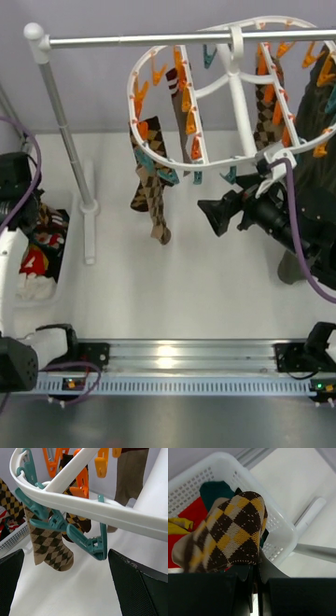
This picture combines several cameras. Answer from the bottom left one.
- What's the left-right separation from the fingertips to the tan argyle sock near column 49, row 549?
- left 4 centimetres
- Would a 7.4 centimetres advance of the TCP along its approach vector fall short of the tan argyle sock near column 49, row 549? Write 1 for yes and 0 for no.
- 1
